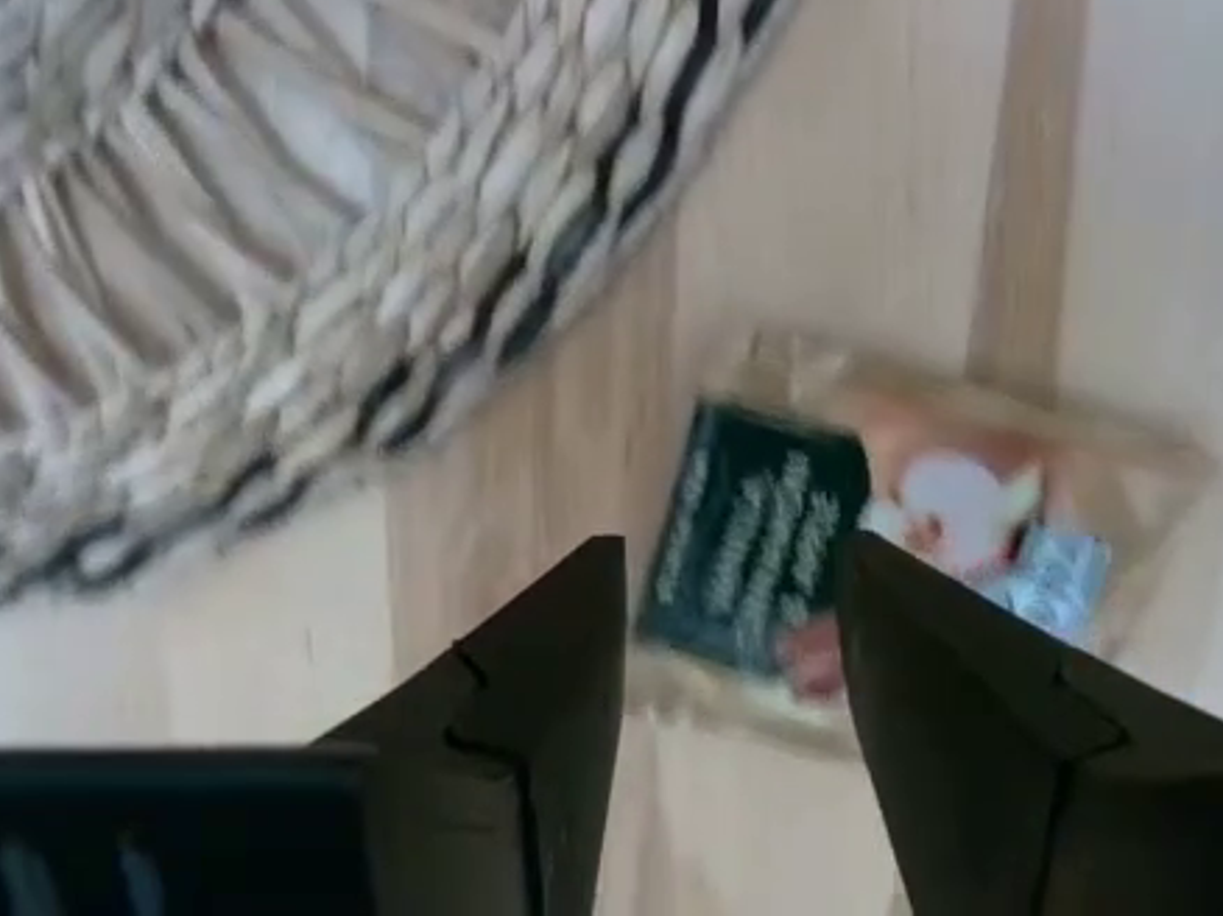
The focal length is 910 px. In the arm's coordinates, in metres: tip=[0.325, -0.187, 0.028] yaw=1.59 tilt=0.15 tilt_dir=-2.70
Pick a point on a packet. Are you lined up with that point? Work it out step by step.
Packet: at (844, 442)
Where the gripper would land: (731, 496)
Offset right in the picture ~ 0.017 m
Offset up in the picture ~ 0.009 m
Picture right, in the arm's axes = (cos(yaw), sin(yaw)) = (cos(1.59), sin(1.59)) = (-0.019, 1.000)
Picture up, in the arm's axes = (-sin(yaw), cos(yaw)) = (-1.000, -0.019)
Move = offset right * picture right + offset up * picture up = 0.017 * (-0.019, 1.000) + 0.009 * (-1.000, -0.019) = (-0.009, 0.017) m
Goal = tip + move = (0.325, -0.187) + (-0.009, 0.017) = (0.316, -0.170) m
Length of the move = sqrt((-0.009)**2 + 0.017**2) = 0.019 m
Lined up (within 0.02 m)? 0.019 < 0.02, so yes
